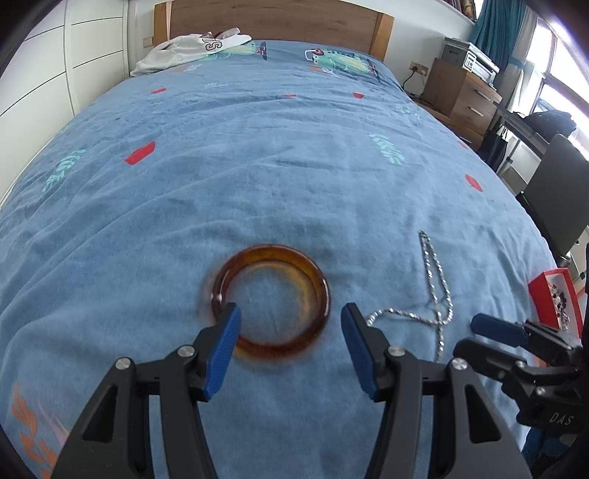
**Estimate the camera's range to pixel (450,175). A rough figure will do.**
12 inches.

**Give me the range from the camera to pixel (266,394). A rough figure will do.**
4 inches.

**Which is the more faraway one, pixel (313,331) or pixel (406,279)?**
Pixel (406,279).

